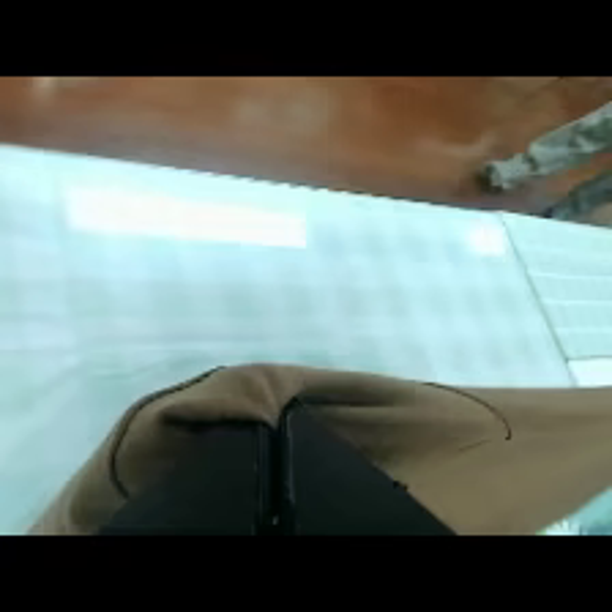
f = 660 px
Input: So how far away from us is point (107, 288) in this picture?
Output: 58.1 cm.
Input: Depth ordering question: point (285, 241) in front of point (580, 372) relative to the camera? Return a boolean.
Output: True
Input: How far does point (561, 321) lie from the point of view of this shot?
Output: 99.0 cm.
